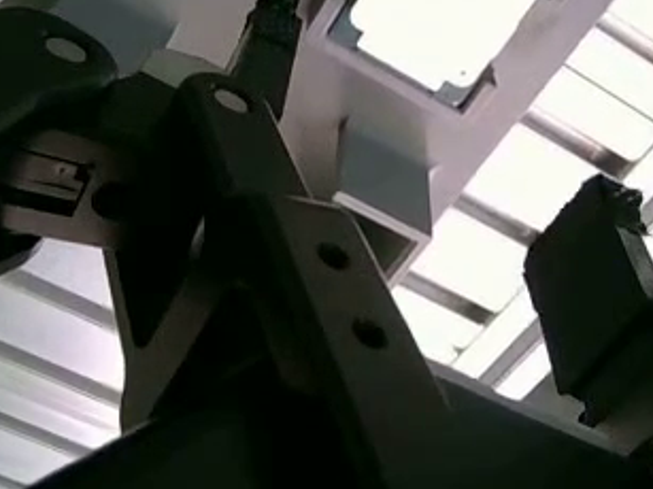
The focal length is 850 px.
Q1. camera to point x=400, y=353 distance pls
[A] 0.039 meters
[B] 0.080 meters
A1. B

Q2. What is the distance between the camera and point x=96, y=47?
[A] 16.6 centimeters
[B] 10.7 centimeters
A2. B

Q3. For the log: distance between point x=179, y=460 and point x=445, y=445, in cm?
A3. 2.2 centimeters

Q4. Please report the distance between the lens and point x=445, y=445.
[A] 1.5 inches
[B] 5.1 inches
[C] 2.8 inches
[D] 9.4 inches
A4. C

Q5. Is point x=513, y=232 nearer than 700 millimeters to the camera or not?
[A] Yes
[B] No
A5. A

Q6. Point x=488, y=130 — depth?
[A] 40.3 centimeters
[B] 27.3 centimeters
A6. B

